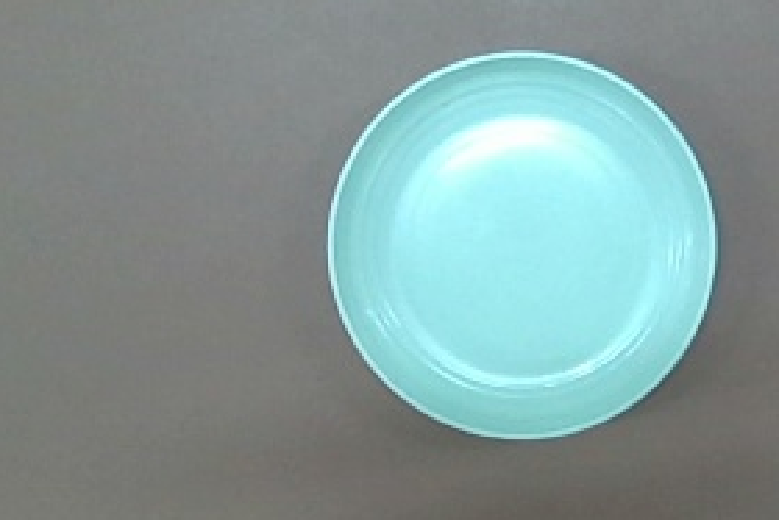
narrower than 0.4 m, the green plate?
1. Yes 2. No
1. Yes
